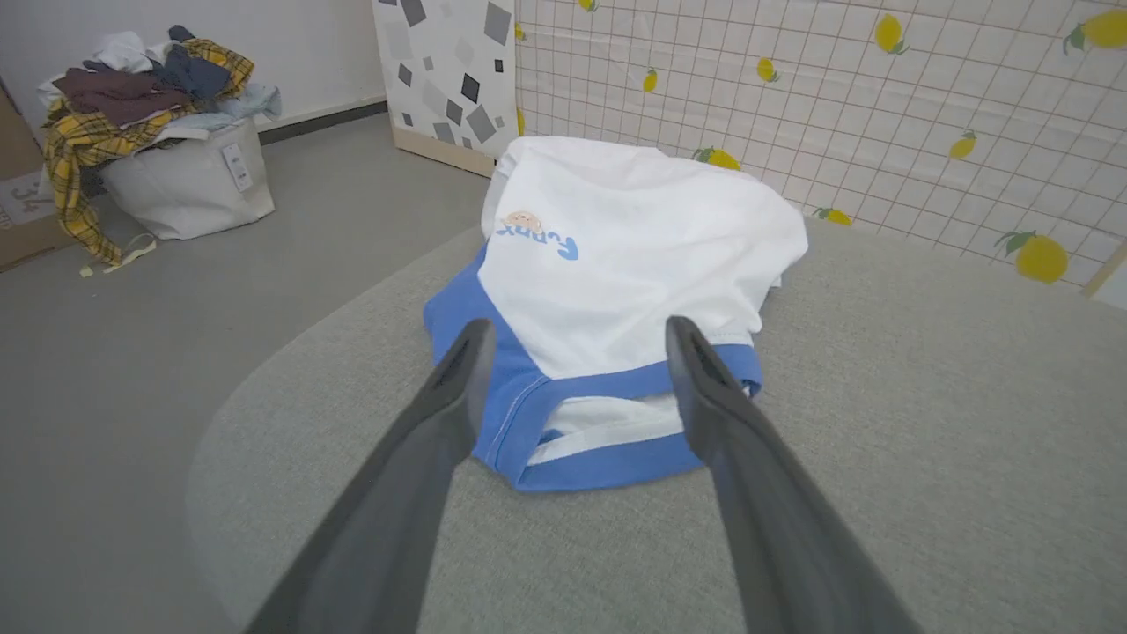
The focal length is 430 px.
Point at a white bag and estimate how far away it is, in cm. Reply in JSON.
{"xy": [188, 186], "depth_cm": 101.1}
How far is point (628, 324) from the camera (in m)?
0.26
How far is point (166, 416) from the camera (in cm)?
69.3
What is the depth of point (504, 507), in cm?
20.6
